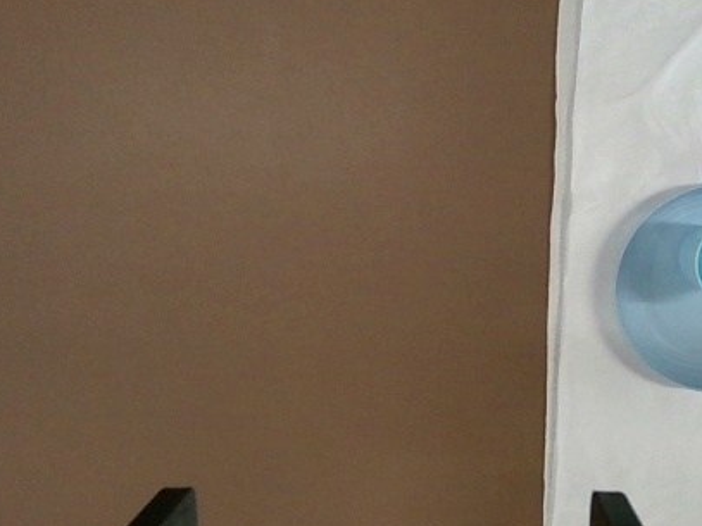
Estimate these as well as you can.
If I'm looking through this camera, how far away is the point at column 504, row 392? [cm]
64.8
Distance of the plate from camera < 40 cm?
no
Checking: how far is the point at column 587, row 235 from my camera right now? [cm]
61.4
